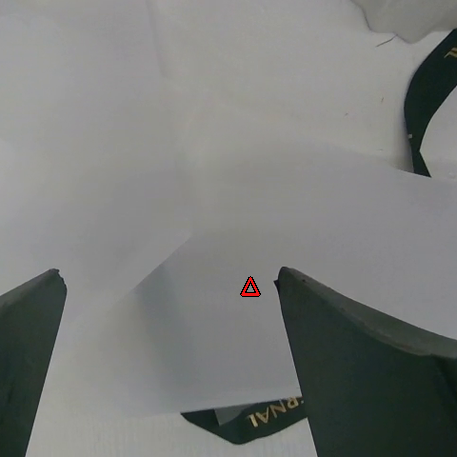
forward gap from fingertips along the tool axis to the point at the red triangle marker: 5cm
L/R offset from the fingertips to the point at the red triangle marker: Right: 5cm
